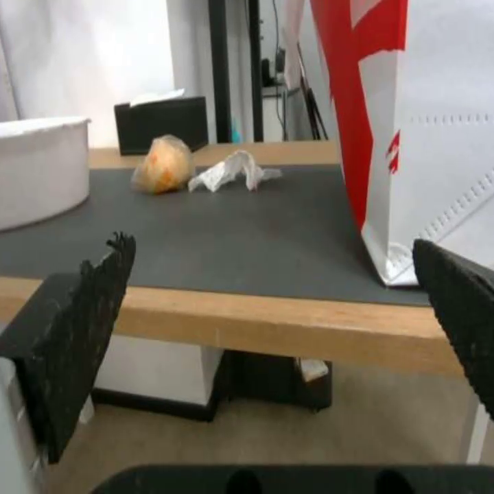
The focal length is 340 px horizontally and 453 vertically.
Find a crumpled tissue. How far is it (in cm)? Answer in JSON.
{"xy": [230, 171], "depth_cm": 52.0}
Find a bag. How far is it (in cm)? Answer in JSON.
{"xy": [467, 136], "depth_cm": 22.1}
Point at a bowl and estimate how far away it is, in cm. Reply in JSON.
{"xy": [3, 180], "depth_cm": 40.5}
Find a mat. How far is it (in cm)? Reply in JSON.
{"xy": [226, 233], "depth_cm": 37.9}
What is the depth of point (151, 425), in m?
1.195
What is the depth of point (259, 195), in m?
0.484
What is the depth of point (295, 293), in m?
0.267
